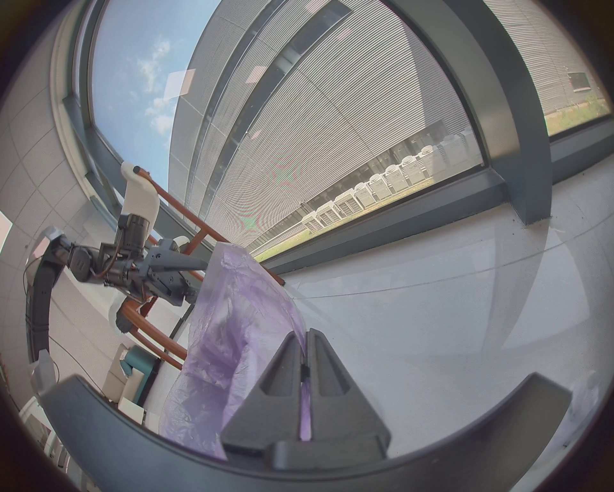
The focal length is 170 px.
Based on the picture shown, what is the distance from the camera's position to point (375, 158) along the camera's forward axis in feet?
1.177

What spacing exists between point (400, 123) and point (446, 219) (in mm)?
230

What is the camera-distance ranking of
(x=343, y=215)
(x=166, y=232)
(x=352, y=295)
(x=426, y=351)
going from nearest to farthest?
(x=426, y=351), (x=352, y=295), (x=343, y=215), (x=166, y=232)

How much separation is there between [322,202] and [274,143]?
0.237 m

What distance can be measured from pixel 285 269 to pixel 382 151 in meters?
0.580

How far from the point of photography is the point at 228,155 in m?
0.513

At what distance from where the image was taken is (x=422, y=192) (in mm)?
355

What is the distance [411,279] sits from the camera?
0.977 feet

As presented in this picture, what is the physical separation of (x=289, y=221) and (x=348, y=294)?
0.377m

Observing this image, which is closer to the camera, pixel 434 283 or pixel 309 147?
pixel 434 283

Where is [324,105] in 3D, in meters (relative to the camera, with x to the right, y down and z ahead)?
(0.042, -0.323, 0.308)

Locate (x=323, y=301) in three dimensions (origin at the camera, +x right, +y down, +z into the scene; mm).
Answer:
(50, 151, 449)

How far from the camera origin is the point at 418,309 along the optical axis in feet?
0.820

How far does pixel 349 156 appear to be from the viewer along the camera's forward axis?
384mm

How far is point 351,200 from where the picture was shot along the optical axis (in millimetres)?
476

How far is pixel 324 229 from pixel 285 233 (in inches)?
7.45

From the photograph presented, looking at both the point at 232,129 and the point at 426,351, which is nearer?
the point at 426,351

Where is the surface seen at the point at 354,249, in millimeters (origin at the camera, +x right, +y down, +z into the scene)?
(143, 6, 478)

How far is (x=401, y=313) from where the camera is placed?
0.269 metres

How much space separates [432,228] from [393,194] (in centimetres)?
13.8

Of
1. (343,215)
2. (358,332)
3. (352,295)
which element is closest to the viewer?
(358,332)

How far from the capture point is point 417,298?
0.865 feet

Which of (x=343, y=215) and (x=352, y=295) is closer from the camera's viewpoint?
(x=352, y=295)
